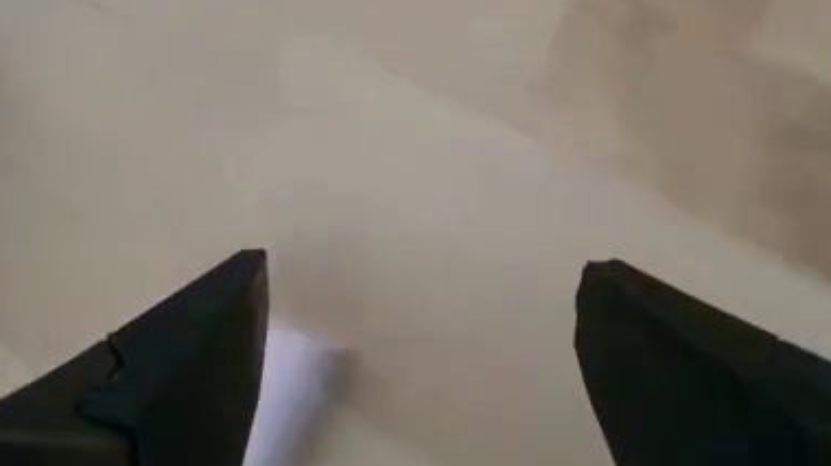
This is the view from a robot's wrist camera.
how far left-right is the pink block seen at (300, 383) relative to the hand
Round it.
Left: 3 cm
Along the direction of approach, how far does the pink block seen at (300, 383) lie ahead of the tips? Round it.
7 cm
In the wrist camera image, does the gripper need to move up or down to point straight at the pink block seen at (300, 383)?
Down
